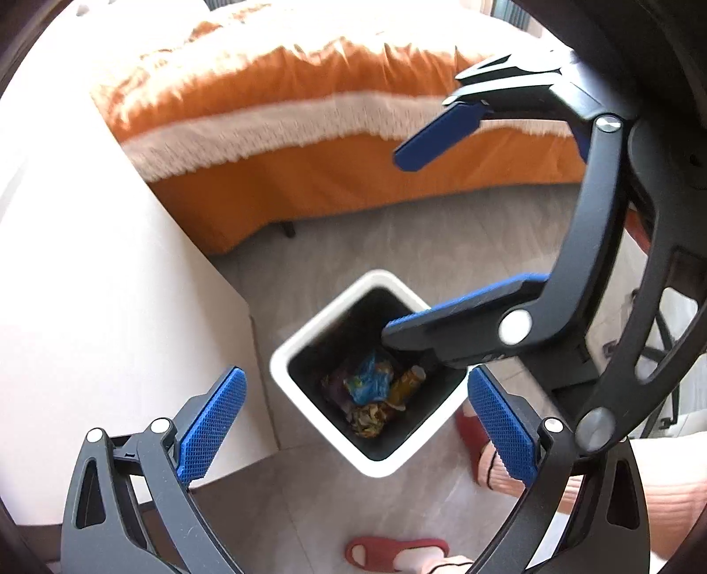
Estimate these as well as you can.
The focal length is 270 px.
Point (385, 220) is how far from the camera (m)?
Somewhere near 0.771 meters.
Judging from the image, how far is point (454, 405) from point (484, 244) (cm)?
approx 58.1 centimeters
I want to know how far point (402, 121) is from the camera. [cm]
Point (402, 121) sits about 38.1 centimeters away.
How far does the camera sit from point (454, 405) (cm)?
I'd estimate 30.0 centimeters.
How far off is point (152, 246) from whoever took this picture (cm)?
It's 23.9 centimeters away.
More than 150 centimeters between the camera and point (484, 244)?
No.
